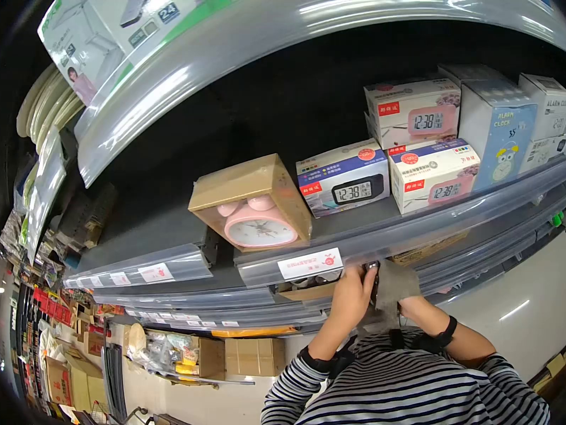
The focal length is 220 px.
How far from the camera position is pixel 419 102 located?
0.633ft

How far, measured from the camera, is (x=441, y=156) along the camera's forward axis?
0.701ft

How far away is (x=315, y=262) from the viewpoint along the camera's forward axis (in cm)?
32.0

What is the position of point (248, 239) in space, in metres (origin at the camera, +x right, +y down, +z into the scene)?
(-0.054, 0.041, 0.332)

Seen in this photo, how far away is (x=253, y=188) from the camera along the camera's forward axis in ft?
0.754

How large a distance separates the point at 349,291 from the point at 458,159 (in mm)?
274

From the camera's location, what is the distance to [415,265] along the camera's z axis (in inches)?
18.80

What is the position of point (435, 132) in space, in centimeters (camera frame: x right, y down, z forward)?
(20.5, -10.9, 22.7)

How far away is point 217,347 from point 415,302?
1.522 metres

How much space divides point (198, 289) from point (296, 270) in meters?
0.358

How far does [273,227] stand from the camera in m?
0.316

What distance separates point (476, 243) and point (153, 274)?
0.796 meters

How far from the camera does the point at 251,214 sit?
0.921ft

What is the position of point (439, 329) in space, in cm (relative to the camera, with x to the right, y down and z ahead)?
(28.2, 21.6, 27.6)

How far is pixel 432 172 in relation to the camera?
213mm

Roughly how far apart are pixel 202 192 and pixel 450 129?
1.150ft

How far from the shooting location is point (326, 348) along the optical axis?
0.325 metres
